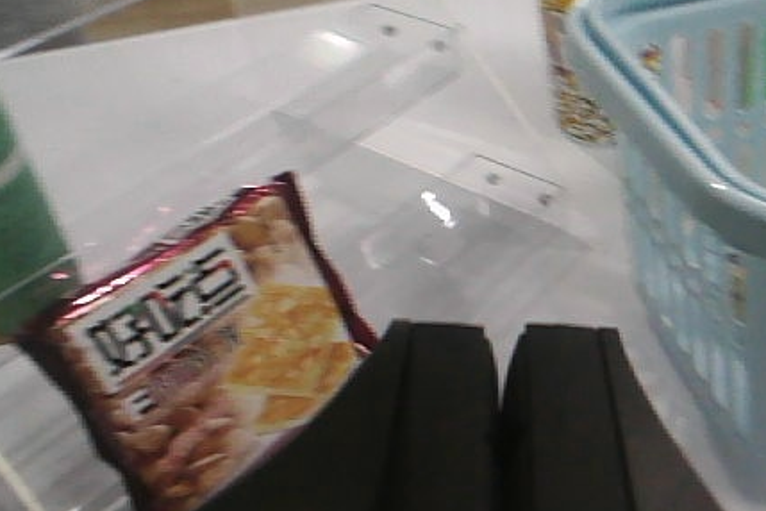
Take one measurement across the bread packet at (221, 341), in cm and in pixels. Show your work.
True size ≈ 13.3 cm
Endpoints: (90, 431), (331, 268)
Size in the image = √((331 - 90)² + (431 - 268)²) = 291 px
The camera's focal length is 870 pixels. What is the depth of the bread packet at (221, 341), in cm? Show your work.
Distance = focal length × true size / size in the image = 870 × 13.3 / 291 = 39.8 cm
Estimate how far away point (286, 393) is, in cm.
43.8
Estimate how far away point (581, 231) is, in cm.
59.2
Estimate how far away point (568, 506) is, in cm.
7.9
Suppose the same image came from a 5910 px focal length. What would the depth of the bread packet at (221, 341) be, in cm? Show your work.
Distance = focal length × true size / size in the image = 5910 × 13.3 / 291 = 270.1 cm
